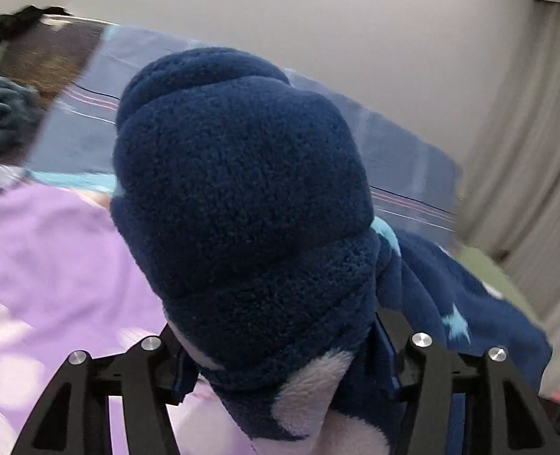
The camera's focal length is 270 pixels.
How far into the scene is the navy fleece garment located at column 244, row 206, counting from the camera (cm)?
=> 5.9 centimetres
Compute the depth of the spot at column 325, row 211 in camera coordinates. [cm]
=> 6.8 centimetres
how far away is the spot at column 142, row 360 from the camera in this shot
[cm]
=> 6.6 centimetres
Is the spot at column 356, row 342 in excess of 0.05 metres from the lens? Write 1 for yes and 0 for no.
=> 1
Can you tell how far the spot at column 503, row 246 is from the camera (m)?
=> 0.975 metres
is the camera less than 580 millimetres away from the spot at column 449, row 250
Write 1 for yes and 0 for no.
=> 0
